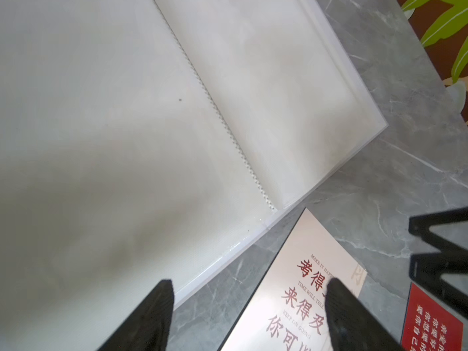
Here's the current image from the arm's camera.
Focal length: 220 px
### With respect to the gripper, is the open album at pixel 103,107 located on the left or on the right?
left

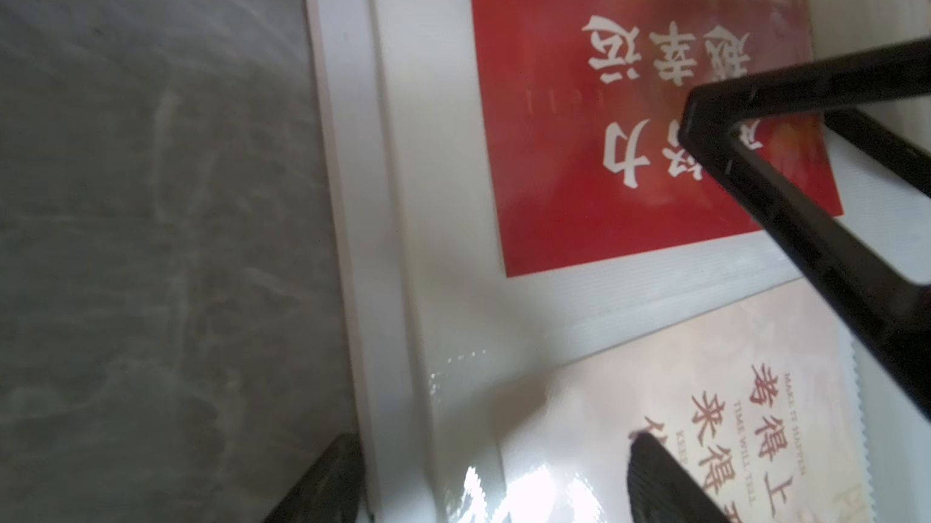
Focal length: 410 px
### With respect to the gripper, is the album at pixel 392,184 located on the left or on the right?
left

